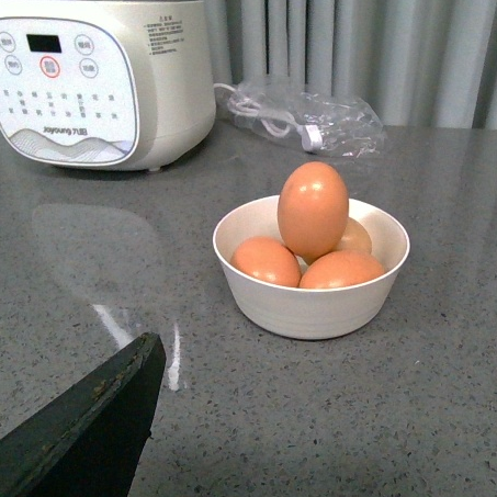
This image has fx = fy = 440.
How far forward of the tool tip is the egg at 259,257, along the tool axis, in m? 0.146
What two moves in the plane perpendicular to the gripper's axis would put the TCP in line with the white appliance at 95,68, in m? 0.191 left / 0.015 up
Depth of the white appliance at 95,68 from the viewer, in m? 0.390
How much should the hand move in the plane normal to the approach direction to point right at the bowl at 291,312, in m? 0.012 left / 0.078 down
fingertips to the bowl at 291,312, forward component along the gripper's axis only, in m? 0.112
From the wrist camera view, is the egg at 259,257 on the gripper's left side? Yes.
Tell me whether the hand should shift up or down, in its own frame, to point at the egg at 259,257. down
